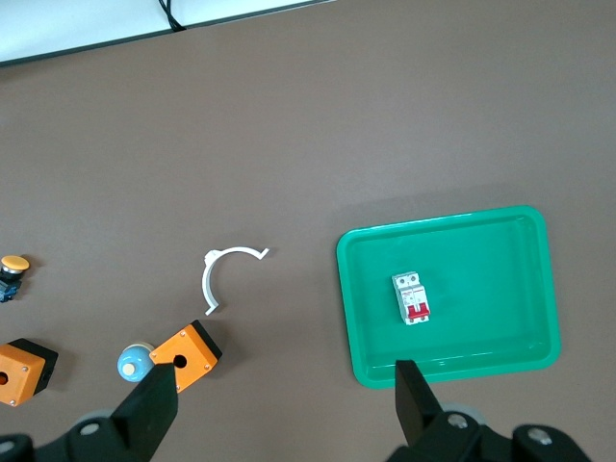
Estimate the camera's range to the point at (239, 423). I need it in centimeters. It's 64.6 cm away.
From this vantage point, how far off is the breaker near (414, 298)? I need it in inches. Somewhere near 21.9 in.
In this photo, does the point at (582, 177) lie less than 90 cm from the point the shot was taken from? yes
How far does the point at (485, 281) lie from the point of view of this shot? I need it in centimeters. Estimated at 61.4 cm.
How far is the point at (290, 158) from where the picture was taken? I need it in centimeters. The depth is 62.6 cm.
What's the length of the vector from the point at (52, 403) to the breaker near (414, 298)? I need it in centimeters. roughly 66.1 cm
